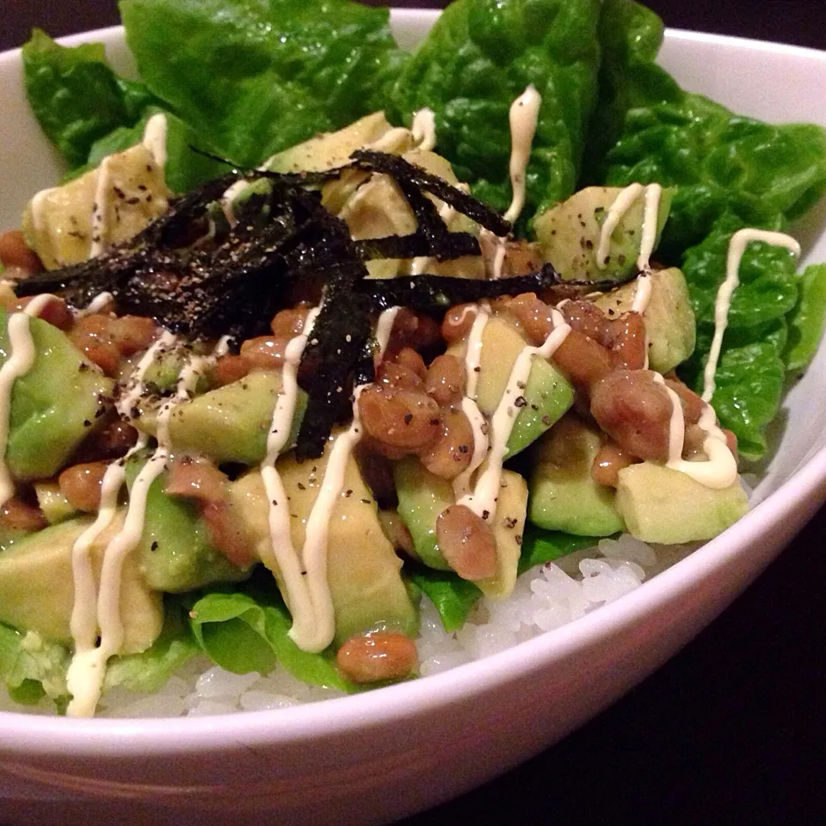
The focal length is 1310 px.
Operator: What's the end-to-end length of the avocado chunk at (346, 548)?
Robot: 0.033 m
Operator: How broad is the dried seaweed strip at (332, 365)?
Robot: 0.008 m
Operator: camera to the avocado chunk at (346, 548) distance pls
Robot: 0.195 m
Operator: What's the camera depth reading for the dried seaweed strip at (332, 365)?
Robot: 0.207 m
